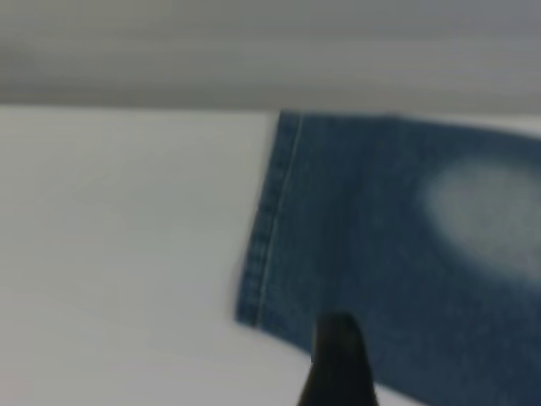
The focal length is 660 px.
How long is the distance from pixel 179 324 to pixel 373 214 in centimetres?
16.6

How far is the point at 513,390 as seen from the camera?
0.444 metres

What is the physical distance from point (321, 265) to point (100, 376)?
170 mm

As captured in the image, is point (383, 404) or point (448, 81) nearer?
point (383, 404)

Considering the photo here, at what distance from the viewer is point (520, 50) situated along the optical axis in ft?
1.895

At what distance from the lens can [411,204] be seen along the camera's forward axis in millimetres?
509

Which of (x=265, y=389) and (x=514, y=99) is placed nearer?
(x=265, y=389)

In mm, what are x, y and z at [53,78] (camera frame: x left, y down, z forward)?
(184, -105, 562)

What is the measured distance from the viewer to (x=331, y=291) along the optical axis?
471 mm

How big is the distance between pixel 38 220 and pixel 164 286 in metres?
0.105

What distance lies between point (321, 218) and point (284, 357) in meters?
0.110

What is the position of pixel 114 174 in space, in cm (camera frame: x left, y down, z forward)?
(11.9, -2.2, 50.3)

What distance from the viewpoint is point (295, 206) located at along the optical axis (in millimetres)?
503

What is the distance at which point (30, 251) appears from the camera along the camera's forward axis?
466 mm

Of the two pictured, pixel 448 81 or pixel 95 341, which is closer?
pixel 95 341

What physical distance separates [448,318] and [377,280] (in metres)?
0.054

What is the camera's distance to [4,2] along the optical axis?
0.495 meters

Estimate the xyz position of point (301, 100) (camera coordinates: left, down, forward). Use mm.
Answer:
(-27, -88, 569)

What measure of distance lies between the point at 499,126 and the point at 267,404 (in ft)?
0.986

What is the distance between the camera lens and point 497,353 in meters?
0.455

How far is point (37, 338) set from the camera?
0.437 metres
